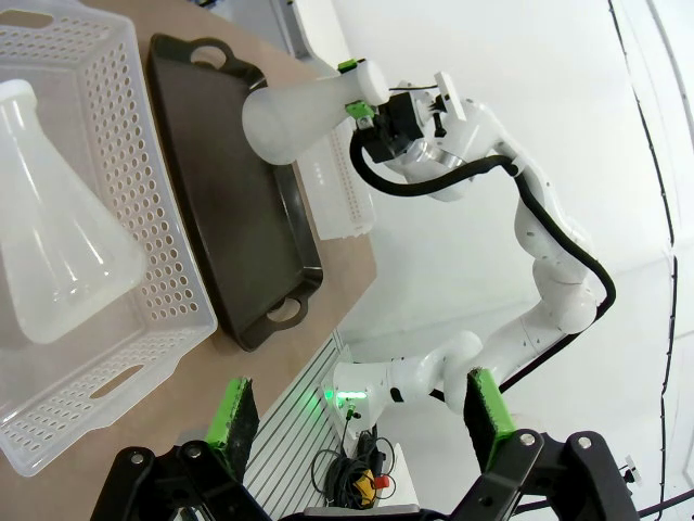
<question>What is the direct line distance between the spot at pixel column 77, row 486 and the spot at pixel column 11, row 203?
[A] 1.9 cm
[B] 9.4 cm
[C] 4.3 cm
[D] 20.6 cm</question>
<answer>D</answer>
<question>The spot at pixel column 115, row 52 is how far from the camera?
[A] 26.5 cm
[B] 98.8 cm
[C] 13.7 cm
[D] 51.1 cm</question>
<answer>A</answer>
<question>Find the distance between the spot at pixel column 66, row 22 and the camera.
[A] 42.3 cm
[B] 20.4 cm</question>
<answer>B</answer>
